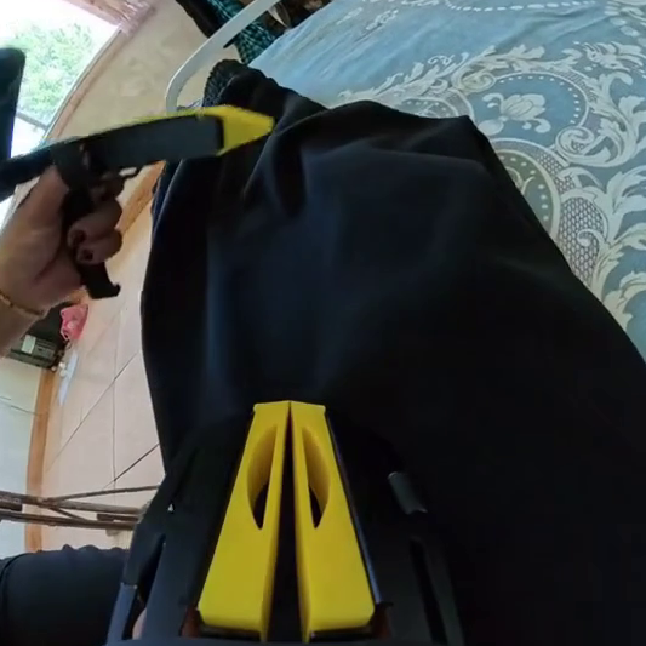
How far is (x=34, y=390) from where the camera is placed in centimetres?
272.8

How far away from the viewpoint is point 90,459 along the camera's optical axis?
1621mm

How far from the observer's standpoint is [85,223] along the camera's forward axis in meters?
0.178

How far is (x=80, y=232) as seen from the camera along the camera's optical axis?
0.179 m

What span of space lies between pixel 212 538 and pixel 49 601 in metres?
0.321

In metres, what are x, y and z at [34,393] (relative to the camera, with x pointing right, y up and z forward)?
(-3.024, -0.541, 2.712)

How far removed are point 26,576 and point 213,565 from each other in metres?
0.361

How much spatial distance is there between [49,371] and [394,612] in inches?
163.64

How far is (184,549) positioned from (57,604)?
12.13 inches

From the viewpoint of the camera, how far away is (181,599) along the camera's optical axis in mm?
46

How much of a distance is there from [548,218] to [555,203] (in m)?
0.012

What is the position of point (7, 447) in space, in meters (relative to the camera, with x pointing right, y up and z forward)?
(-3.011, -0.973, 2.186)

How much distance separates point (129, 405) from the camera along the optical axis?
1500mm

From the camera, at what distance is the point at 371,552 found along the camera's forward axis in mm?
62

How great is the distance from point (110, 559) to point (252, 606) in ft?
0.981

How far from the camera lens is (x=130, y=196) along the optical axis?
8.733 feet

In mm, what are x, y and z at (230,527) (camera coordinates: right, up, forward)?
(-21, -45, 64)

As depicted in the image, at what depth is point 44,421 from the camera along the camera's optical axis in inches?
102.35
